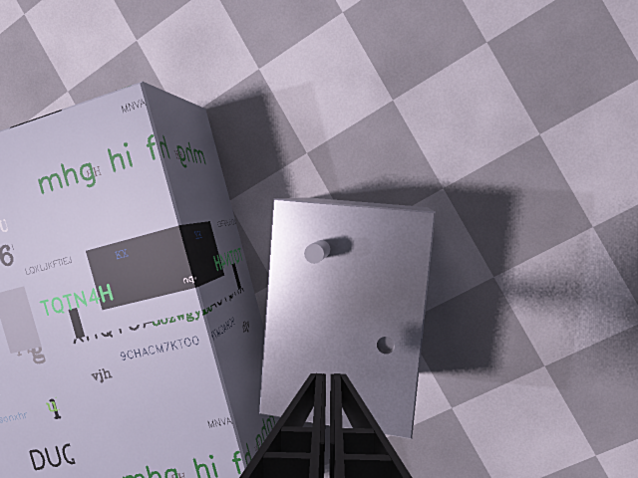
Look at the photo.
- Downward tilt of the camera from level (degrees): 78 degrees
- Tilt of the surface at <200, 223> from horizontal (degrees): 90 degrees
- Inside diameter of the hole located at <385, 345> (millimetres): 6 millimeters
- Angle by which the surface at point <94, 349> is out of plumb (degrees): 90 degrees
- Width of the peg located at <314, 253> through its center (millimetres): 6 millimeters
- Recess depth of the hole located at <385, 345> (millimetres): 4 millimeters
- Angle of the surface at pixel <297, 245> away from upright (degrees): 90 degrees
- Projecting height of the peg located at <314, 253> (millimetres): 12 millimeters
